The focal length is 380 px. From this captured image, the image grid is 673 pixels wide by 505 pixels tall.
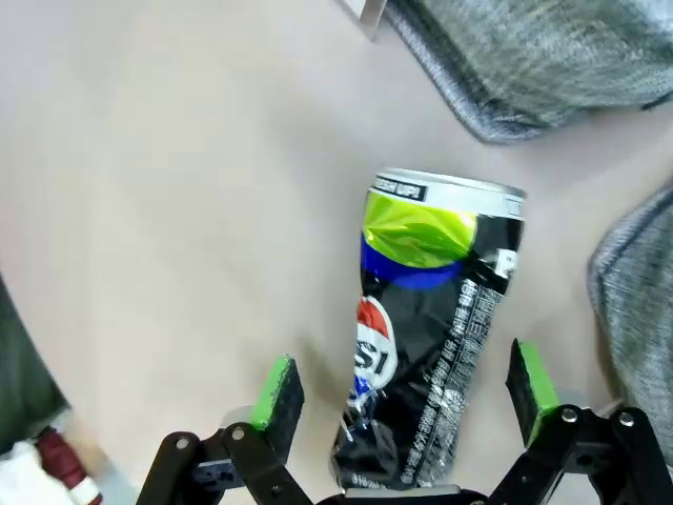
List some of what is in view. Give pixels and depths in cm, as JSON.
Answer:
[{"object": "black can", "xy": [431, 347], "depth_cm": 11.9}]

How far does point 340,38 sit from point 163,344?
0.594 ft

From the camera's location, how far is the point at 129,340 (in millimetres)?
199

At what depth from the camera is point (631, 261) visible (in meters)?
0.120

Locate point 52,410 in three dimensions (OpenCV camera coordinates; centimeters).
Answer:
(-23.8, 12.8, 23.6)

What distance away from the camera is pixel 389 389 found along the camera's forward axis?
12.7cm

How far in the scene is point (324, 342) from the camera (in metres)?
0.178

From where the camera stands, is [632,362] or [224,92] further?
[224,92]

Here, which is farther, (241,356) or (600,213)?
(241,356)

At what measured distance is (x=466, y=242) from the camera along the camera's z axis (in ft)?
0.348

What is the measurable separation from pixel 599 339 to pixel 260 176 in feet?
0.601

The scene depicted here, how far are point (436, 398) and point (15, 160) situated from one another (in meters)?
0.291

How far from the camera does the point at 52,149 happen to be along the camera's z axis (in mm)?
183

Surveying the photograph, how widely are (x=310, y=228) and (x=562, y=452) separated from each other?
5.14 inches

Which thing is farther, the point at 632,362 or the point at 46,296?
the point at 46,296

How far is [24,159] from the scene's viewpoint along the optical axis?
0.618 ft

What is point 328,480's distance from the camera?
198mm

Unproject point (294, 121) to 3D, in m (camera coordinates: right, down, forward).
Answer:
(-0.018, -0.060, 0.159)
